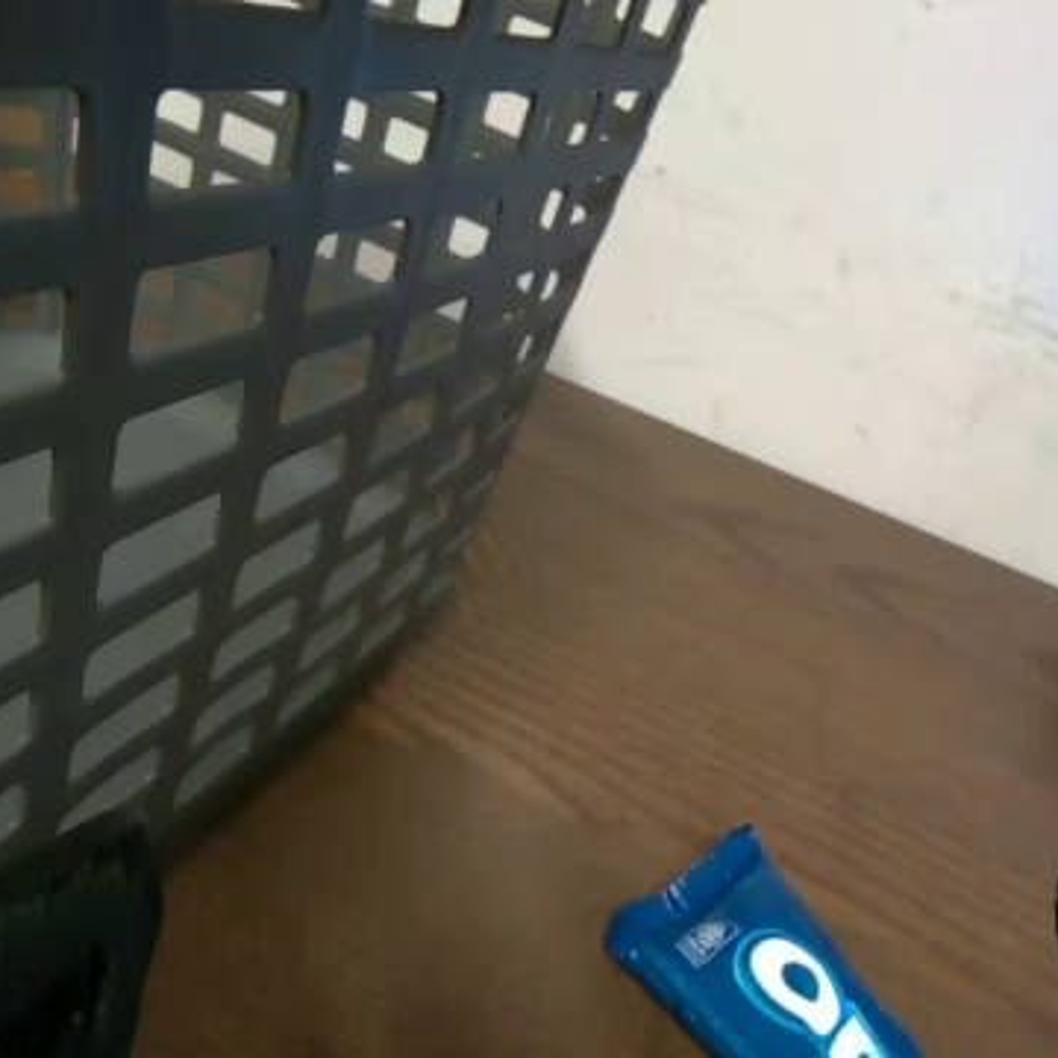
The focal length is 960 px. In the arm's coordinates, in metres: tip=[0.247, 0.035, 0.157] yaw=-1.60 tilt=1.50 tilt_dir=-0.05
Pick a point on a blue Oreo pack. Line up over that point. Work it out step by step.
Blue Oreo pack: at (724, 944)
Spot straight below the gripper: below the picture
Error right in the picture: about 0.085 m
Error up in the picture: about 0.109 m
Picture right, in the arm's axes = (cos(yaw), sin(yaw)) = (cos(-1.60), sin(-1.60)) = (-0.029, -1.000)
Picture up, in the arm's axes = (-sin(yaw), cos(yaw)) = (1.000, -0.029)
Move = error right * picture right + error up * picture up = 0.085 * (-0.029, -1.000) + 0.109 * (1.000, -0.029) = (0.107, -0.088) m
Target = tip + move = (0.247, 0.035) + (0.107, -0.088) = (0.354, -0.053) m
Distance to move = sqrt(0.107^2 + (-0.088)^2) = 0.139 m
Already lined up (within 0.02 m)? 0.139 >= 0.02, so no
